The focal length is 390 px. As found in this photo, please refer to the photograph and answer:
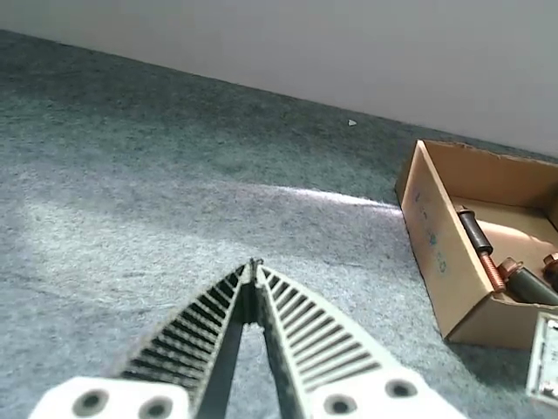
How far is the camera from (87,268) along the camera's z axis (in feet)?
0.77

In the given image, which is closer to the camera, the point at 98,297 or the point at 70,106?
the point at 98,297

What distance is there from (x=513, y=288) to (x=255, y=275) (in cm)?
22.6

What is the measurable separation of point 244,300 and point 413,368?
0.15 m

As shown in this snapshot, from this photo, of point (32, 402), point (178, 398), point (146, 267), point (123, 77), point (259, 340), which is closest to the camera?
point (178, 398)

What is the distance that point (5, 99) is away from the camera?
343 millimetres

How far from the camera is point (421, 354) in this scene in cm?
23.2

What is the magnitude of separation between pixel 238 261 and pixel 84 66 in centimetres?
29.5

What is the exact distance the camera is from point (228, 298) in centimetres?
11.2

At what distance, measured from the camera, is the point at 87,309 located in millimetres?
214

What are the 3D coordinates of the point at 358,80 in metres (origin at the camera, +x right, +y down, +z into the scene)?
(0.087, -0.140, 0.429)

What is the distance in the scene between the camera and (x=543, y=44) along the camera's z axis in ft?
1.27

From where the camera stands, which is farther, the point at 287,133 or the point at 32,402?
the point at 287,133

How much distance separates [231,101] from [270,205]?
0.527ft

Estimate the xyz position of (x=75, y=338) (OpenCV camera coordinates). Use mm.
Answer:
(-104, 66, 202)

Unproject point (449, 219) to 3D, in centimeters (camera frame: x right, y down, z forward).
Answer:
(10.9, 0.6, 25.2)

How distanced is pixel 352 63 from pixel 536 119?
215 millimetres

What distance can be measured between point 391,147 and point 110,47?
324mm

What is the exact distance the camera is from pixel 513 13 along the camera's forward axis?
1.220 feet

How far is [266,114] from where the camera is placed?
0.41 m

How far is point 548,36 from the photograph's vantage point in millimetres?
381

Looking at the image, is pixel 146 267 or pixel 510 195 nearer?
pixel 146 267

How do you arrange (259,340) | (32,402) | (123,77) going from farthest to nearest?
(123,77)
(259,340)
(32,402)
